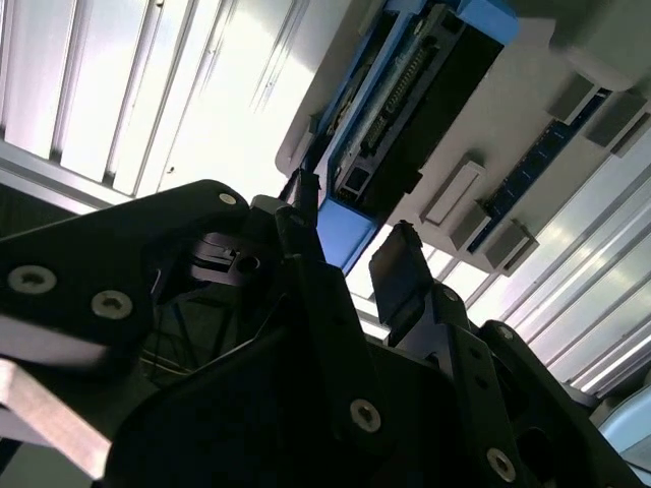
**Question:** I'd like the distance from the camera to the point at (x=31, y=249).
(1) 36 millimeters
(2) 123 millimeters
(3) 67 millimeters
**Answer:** (3) 67 millimeters

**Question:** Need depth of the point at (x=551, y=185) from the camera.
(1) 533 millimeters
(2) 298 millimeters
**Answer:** (2) 298 millimeters

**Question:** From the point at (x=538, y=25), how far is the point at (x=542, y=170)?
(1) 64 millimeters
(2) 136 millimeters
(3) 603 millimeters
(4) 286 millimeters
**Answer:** (2) 136 millimeters

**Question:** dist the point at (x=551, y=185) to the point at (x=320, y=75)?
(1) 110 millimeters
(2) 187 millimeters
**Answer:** (2) 187 millimeters

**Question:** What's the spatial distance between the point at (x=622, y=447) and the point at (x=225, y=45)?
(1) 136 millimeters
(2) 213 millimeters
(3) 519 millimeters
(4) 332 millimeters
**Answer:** (3) 519 millimeters

